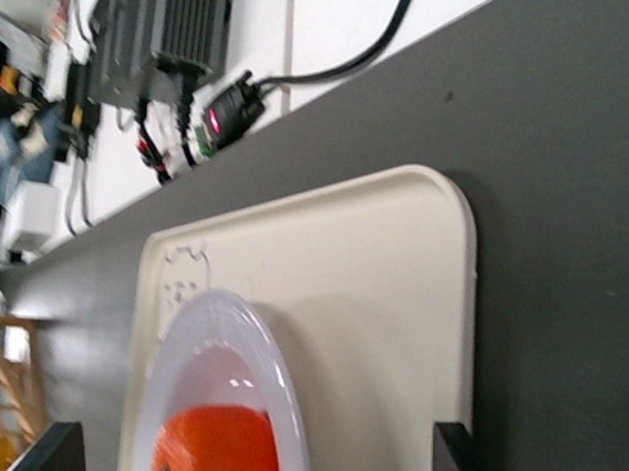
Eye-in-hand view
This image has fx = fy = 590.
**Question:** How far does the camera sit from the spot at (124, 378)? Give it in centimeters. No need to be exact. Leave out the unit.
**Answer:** 56

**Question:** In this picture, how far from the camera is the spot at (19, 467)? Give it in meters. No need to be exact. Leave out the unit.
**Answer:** 0.13

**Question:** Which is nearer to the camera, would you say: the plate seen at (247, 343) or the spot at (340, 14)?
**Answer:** plate seen at (247, 343)

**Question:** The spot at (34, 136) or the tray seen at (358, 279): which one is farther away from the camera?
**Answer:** spot at (34, 136)

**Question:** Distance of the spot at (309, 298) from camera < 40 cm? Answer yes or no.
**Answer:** yes

